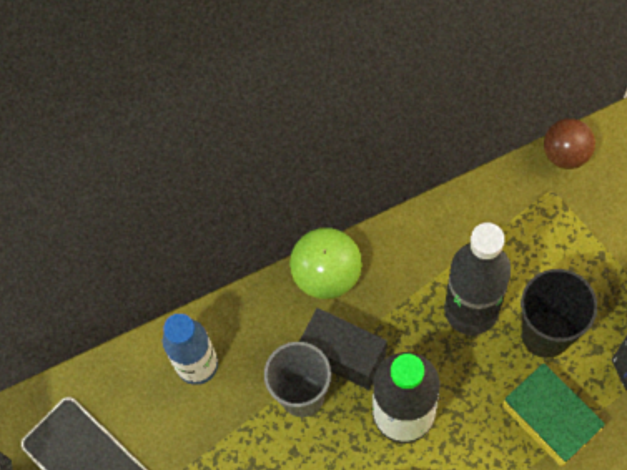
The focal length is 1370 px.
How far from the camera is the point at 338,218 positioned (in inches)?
81.97

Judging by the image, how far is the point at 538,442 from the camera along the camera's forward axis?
1.44 m

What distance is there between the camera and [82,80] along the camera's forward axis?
137.6 cm

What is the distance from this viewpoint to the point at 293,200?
193.0cm

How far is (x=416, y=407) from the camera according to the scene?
1.31 meters
